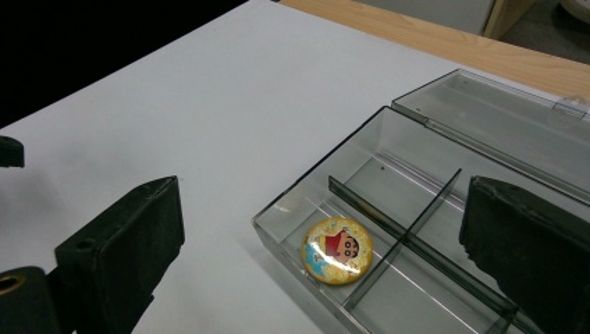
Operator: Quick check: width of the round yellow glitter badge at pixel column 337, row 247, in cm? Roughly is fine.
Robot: 4cm wide.
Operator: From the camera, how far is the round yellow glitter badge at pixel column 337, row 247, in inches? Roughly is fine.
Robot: 7in or so.
